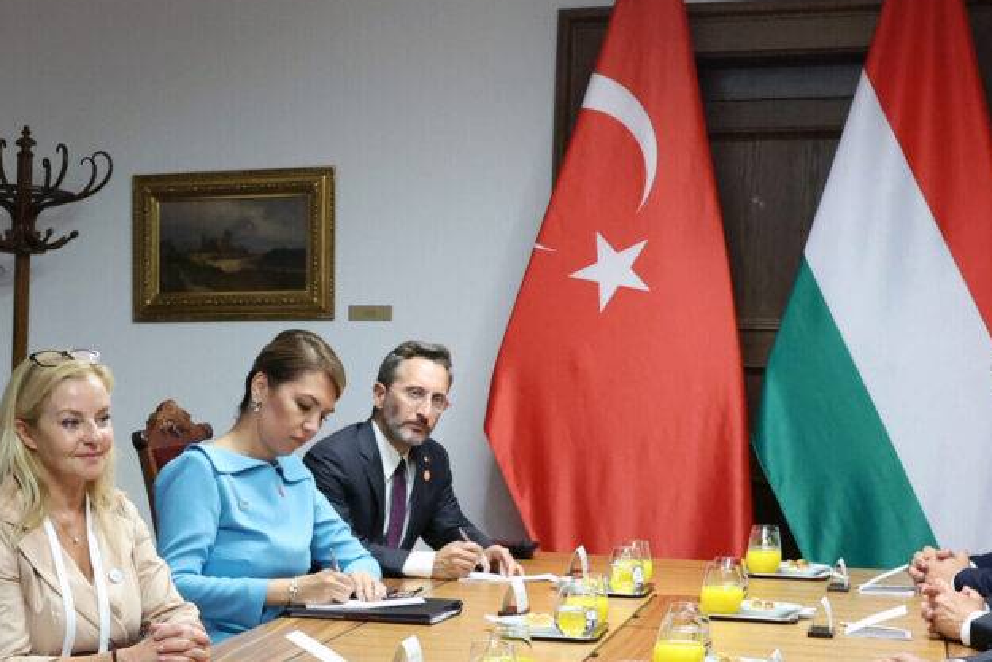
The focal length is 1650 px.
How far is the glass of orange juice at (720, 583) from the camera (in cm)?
368.6
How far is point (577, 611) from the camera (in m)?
3.295
